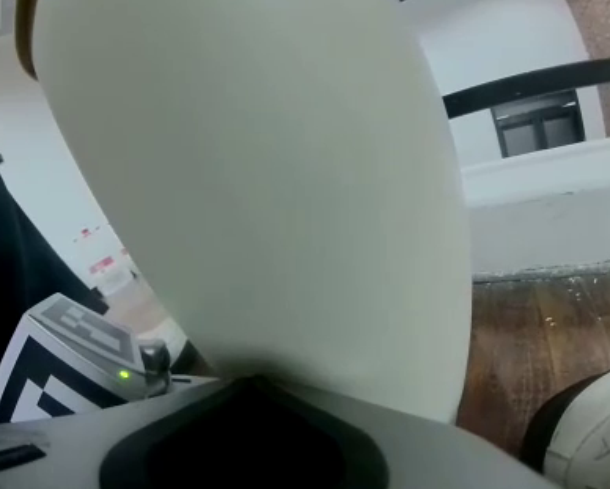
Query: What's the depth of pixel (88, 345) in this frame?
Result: 6.9 centimetres from the camera.
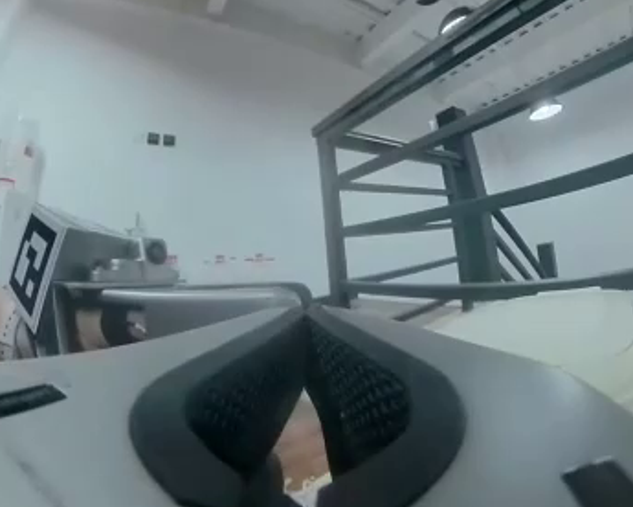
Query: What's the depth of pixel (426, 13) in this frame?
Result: 223.5 centimetres from the camera.
